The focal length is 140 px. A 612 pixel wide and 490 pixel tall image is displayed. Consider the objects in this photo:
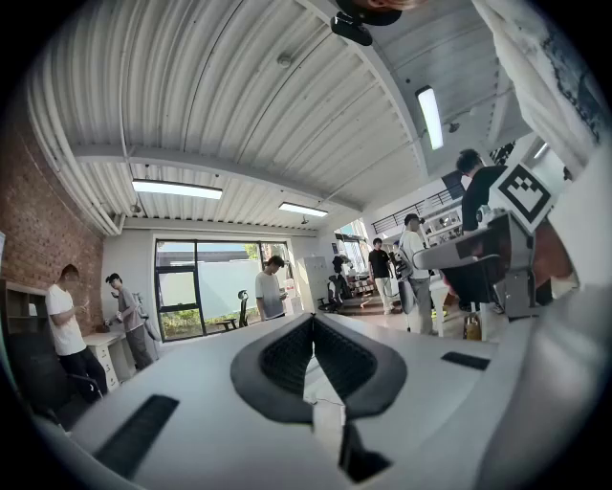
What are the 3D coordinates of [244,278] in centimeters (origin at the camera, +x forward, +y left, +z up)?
(354.0, 171.3, -86.0)

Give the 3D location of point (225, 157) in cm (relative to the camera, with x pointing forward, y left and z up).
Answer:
(160.9, 114.0, 118.9)

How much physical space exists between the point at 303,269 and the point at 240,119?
11.824 feet

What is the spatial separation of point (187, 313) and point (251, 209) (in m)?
2.684

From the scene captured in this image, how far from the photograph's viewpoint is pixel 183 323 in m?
2.246

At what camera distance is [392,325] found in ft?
7.624

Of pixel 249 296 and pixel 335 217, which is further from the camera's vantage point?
pixel 335 217

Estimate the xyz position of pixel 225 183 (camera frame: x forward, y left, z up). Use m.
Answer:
(2.046, 1.373, 1.015)

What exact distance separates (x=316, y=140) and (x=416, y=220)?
1735mm

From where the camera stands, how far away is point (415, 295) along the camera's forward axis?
5.179 feet

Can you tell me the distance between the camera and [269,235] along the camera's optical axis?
13.532ft

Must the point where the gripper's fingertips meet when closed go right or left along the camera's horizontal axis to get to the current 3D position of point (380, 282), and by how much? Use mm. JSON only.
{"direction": "right", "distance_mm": 1608}

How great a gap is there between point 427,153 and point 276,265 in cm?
344.7

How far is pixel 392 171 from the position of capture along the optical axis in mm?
2672

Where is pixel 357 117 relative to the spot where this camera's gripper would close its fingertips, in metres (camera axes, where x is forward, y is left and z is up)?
(1.330, -0.588, 1.693)

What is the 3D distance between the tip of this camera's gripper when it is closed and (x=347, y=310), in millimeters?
4357

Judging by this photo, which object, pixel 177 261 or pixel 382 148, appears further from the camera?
pixel 177 261

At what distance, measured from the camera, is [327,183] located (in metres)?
2.752

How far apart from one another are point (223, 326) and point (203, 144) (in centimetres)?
349.3

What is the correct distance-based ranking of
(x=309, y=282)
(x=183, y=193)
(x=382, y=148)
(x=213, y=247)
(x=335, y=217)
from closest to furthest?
(x=183, y=193)
(x=382, y=148)
(x=213, y=247)
(x=309, y=282)
(x=335, y=217)

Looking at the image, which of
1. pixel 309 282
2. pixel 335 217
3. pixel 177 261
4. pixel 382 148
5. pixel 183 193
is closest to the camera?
pixel 183 193

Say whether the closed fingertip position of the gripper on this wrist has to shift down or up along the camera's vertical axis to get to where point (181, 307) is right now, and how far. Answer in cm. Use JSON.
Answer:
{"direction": "down", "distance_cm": 124.8}

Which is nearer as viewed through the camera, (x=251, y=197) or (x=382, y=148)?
(x=382, y=148)

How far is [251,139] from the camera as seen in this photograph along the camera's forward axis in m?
1.494

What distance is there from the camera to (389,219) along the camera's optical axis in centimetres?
734.0

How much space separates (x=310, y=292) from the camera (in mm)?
3894

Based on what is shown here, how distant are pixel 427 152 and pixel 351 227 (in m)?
4.856
